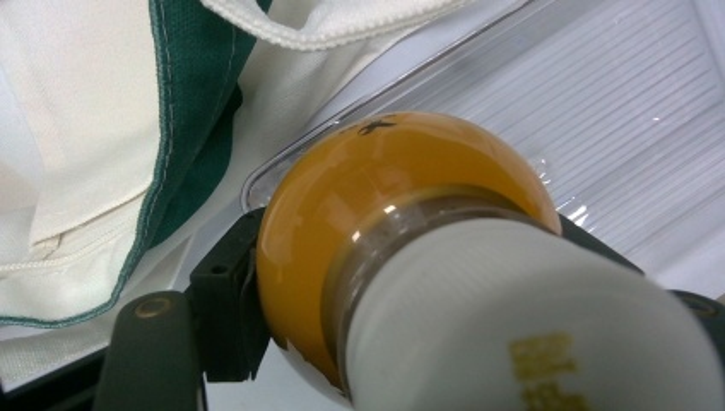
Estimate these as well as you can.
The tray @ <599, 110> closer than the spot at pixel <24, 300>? no
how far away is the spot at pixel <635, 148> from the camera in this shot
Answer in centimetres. ~21.2 centimetres
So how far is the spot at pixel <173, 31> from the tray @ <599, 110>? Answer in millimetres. ~215 millimetres
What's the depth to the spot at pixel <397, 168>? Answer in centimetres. ~8.0 centimetres
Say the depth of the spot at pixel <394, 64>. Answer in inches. ~7.4 inches
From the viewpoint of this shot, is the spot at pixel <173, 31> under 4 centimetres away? no
